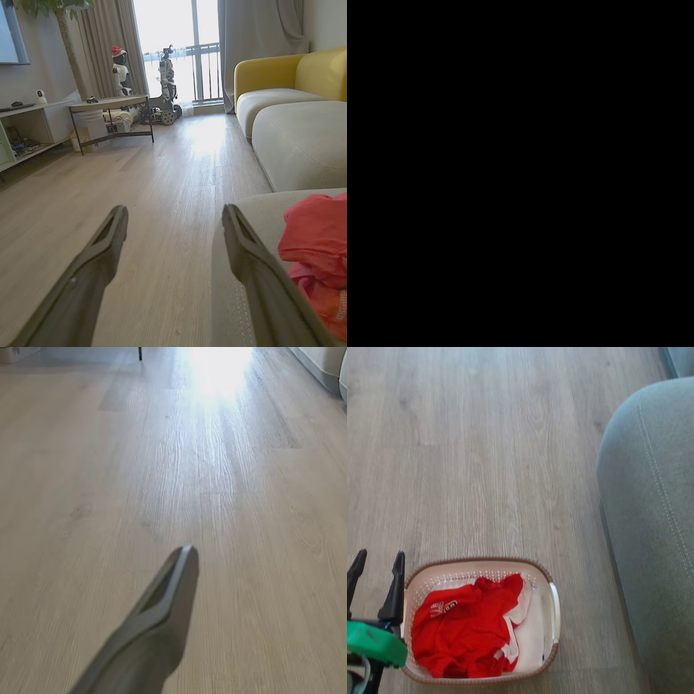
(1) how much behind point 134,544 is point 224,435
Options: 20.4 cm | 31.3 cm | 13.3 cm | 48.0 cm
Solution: 48.0 cm
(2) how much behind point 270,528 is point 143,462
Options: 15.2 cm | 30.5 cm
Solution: 30.5 cm
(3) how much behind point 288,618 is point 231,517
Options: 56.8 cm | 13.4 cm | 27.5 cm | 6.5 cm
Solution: 27.5 cm
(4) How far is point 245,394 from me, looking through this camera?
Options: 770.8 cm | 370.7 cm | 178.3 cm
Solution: 178.3 cm
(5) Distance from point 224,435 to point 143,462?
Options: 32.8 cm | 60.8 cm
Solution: 32.8 cm
